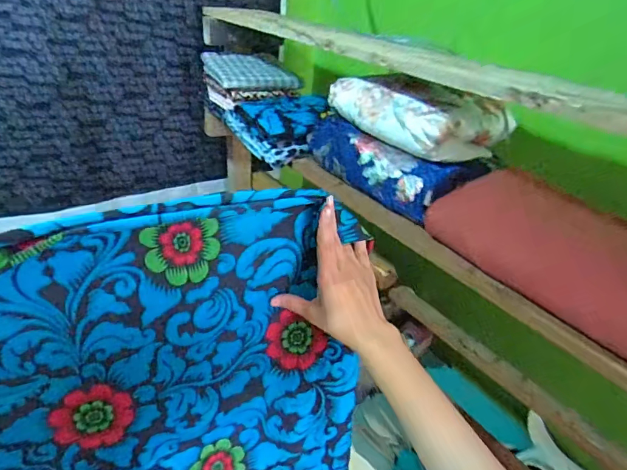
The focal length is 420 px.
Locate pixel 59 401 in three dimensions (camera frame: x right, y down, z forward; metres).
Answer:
(-0.245, 0.161, 0.402)

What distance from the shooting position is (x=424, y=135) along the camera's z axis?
583 mm

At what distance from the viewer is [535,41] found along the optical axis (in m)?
0.653

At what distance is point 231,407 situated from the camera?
508 millimetres

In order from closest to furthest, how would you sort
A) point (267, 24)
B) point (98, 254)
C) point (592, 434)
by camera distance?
1. point (98, 254)
2. point (592, 434)
3. point (267, 24)

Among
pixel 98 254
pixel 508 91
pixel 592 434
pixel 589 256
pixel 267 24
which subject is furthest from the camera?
pixel 267 24

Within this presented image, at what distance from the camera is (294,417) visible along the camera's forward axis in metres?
0.537

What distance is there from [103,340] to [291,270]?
0.196m

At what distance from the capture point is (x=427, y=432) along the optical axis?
0.381 m

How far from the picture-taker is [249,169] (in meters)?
1.160

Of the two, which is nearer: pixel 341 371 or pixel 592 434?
pixel 341 371

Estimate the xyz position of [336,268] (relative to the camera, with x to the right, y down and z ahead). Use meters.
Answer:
(0.024, 0.035, 0.430)

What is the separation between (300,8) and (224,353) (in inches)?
36.39

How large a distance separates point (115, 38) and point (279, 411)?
33.45 inches

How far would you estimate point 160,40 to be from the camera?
3.170ft

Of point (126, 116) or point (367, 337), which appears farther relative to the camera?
point (126, 116)

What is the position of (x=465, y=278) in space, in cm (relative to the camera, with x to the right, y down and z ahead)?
(19.5, 5.6, 53.4)

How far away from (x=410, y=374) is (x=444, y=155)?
352 millimetres

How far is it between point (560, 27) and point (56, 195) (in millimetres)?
1042

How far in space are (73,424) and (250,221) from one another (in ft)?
0.895

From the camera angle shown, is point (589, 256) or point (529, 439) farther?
point (529, 439)

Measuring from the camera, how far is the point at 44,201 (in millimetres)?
959

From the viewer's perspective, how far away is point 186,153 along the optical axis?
44.35 inches
